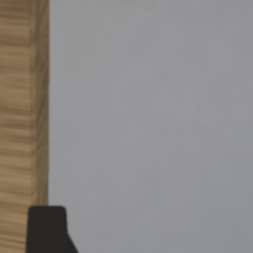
Of the spot at pixel <163, 160> and the spot at pixel <4, 207>, the one farther from the camera is the spot at pixel <163, 160>.
The spot at pixel <179, 108> lies at roughly 1.19 m from the camera.
The estimated distance from the spot at pixel <179, 108> to the spot at pixel <4, 207> is 0.97 m.
The spot at pixel <202, 106> appears at a camera distance of 1.18 m.
